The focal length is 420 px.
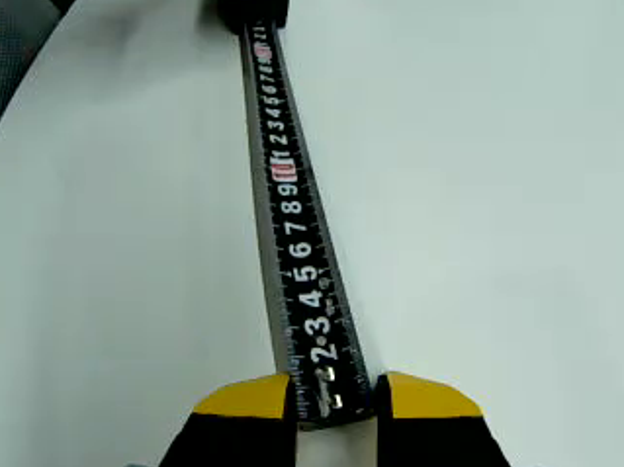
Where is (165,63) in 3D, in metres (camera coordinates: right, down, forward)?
(-0.100, -0.110, 0.247)

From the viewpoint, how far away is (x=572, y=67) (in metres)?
0.217

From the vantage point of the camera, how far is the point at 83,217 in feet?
0.555

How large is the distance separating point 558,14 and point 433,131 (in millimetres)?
207

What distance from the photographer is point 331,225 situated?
165 mm

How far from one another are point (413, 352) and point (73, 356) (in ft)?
0.412

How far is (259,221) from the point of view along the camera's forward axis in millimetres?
170

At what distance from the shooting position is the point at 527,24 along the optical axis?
256 millimetres

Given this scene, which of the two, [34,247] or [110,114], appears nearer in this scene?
[34,247]

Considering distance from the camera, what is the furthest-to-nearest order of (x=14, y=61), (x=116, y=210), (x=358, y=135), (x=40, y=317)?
(x=14, y=61)
(x=358, y=135)
(x=116, y=210)
(x=40, y=317)

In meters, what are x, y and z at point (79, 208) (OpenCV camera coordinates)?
(-0.109, -0.008, 0.172)

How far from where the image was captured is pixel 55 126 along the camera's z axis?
21.3 centimetres

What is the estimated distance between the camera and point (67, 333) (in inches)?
5.56

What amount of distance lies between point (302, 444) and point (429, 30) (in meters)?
0.263

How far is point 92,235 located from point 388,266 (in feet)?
0.409

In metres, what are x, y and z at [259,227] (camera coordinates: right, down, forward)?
(-0.022, -0.002, 0.169)

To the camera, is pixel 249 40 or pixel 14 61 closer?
pixel 249 40

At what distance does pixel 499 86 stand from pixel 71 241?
0.238 m

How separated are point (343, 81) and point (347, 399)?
17.7cm

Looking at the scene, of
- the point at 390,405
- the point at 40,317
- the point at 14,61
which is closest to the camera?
the point at 390,405

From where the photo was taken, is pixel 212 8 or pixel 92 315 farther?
pixel 212 8

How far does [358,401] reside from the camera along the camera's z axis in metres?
0.112

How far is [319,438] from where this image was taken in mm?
119
